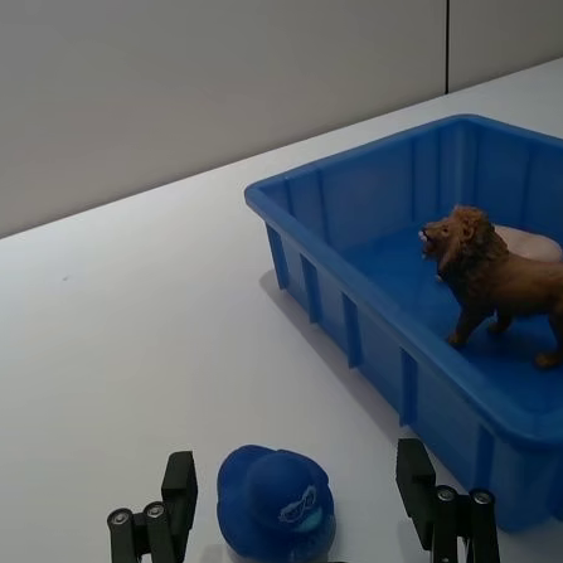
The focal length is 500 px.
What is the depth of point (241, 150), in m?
0.570
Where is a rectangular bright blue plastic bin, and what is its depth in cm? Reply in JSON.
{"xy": [525, 433], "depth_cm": 14.0}
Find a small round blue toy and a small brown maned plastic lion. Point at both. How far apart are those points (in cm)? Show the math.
Small round blue toy: at (276, 503), depth: about 16.7 cm
Small brown maned plastic lion: at (491, 280), depth: about 22.5 cm
Offset in the image plane: about 12.5 cm
Depth offset = 22.5 - 16.7 = 5.8 cm
Total distance = sqrt(offset in the image plane^2 + depth offset^2) = sqrt(12.5^2 + 5.8^2) = 13.8 cm
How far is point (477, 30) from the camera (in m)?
0.611
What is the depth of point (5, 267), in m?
0.431
